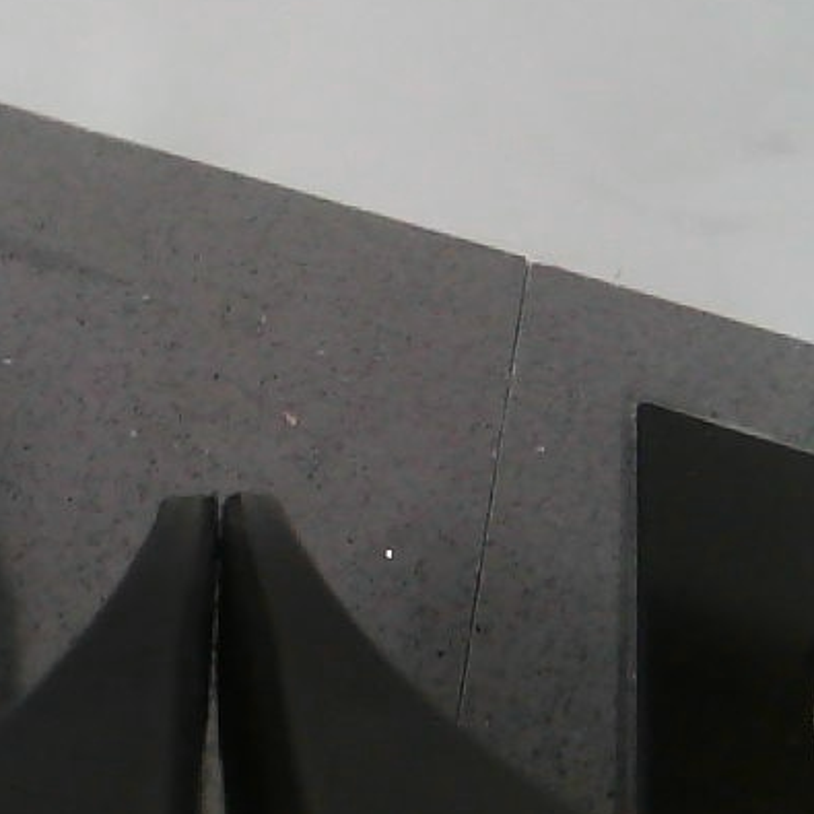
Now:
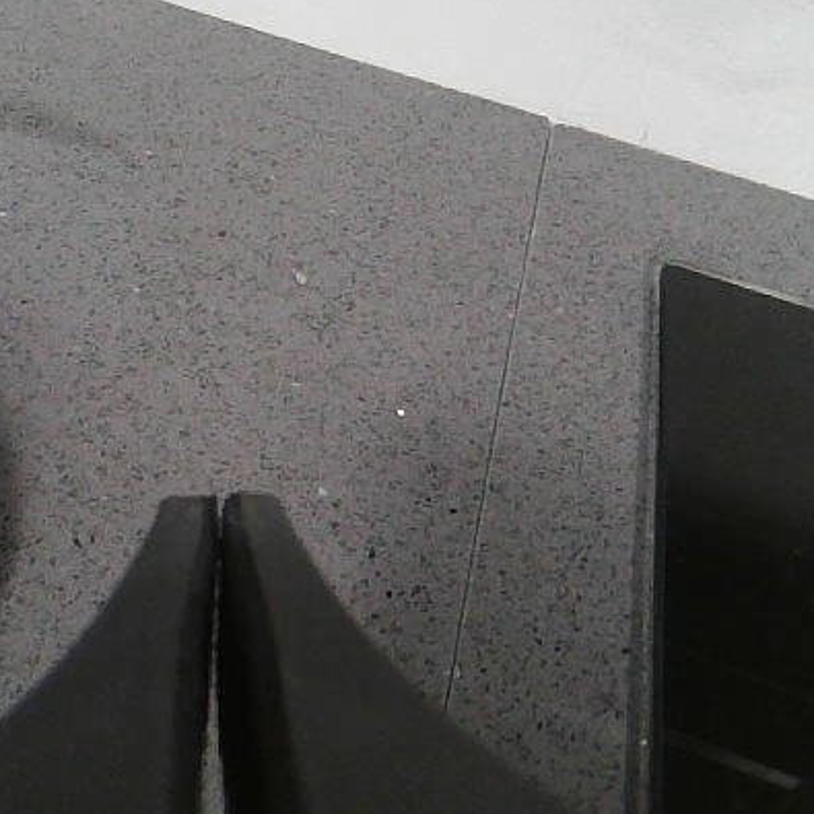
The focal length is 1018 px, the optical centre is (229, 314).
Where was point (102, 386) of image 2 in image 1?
[100, 531]
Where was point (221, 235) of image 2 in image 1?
[215, 378]
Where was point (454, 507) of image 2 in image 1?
[442, 650]
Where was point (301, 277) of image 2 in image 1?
[292, 419]
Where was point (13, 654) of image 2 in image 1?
hidden
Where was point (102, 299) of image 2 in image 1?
[101, 444]
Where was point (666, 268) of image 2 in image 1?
[642, 406]
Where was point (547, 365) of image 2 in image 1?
[529, 504]
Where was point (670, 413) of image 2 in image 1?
[649, 550]
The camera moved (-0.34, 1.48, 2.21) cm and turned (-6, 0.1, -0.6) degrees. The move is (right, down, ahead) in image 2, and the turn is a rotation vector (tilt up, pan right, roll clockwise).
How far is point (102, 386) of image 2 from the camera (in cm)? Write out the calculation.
Same point in image 1: (100, 531)
Lens distortion: small
With the camera's turn undone = (100, 531) rotated by (6, -0.1, 0.6) degrees = (99, 420)
Parallax in y = 420 - 386 = 34 px
Pixels from centre = 420 - 314 = 106 px
Depth = (focal length × move down - pixels from centre × move ahead) / parallax = (1018 × 1.48 - 106 × 2.21) / 34 = (1506.64 - 234.26) / 34 = 1272.38 / 34 = 37.4 cm
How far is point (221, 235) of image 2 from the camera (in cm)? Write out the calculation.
Same point in image 1: (215, 378)
Lens distortion: small
With the camera's turn undone = (215, 378) rotated by (6, -0.1, 0.6) degrees = (213, 271)
Parallax in y = 271 - 235 = 36 px
Pixels from centre = 271 - 314 = -43 px
Depth = (focal length × move down - pixels from centre × move ahead) / parallax = (1018 × 1.48 - (-43) × 2.21) / 36 = (1506.64 - (-95.03)) / 36 = 1601.67 / 36 = 44.5 cm
